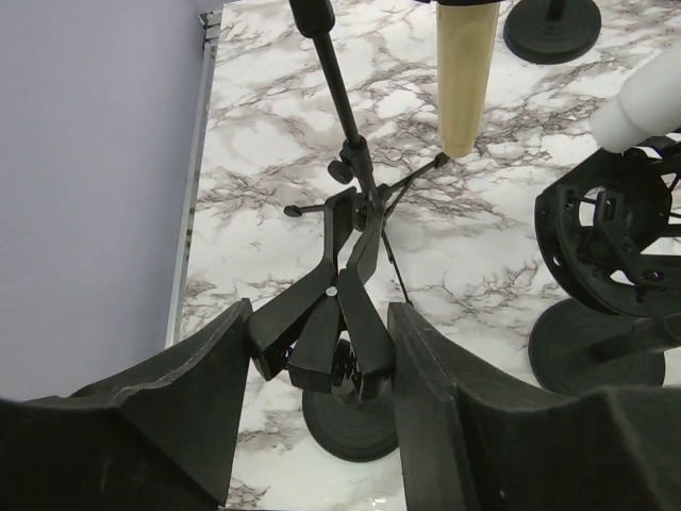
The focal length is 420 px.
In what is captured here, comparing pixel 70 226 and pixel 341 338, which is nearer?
pixel 341 338

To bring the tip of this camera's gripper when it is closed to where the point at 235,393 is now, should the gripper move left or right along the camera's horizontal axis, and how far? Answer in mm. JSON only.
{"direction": "left", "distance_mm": 24}

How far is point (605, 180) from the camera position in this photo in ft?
0.776

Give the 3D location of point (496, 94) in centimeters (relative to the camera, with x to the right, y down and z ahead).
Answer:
(18.5, -20.1, 50.0)

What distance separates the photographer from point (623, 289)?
20.4cm

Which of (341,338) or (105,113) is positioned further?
(105,113)

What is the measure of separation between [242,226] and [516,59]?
39.7 cm

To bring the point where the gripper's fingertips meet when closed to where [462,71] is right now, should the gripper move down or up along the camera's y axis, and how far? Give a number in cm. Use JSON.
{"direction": "up", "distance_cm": 13.3}

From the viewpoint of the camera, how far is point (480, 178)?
46.6cm

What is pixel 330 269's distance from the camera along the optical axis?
6.50 inches

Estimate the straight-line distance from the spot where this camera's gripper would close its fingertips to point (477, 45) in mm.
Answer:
182

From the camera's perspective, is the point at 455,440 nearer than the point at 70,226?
Yes

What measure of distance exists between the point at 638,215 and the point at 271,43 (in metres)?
0.545

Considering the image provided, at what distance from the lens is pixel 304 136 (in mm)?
536

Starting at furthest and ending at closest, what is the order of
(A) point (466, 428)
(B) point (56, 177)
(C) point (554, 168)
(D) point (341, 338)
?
(C) point (554, 168) → (B) point (56, 177) → (D) point (341, 338) → (A) point (466, 428)

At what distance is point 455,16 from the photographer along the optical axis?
0.711ft

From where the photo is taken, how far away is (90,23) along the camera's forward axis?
0.449 m

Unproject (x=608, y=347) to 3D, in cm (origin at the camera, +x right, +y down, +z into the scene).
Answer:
(21.8, 7.2, 34.0)

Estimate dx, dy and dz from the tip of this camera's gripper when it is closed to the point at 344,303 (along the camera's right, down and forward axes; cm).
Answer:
(0.7, -0.3, 0.3)

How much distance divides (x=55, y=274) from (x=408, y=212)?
355 mm

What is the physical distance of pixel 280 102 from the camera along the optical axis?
56.4 cm

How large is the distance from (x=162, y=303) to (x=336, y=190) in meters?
0.259

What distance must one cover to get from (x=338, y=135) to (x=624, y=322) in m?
0.369

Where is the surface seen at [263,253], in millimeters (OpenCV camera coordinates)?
(-94, -8, 489)

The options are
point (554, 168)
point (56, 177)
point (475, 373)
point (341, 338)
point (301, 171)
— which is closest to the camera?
point (475, 373)

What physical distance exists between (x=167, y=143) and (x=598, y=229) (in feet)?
1.751

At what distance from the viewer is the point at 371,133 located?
1.695ft
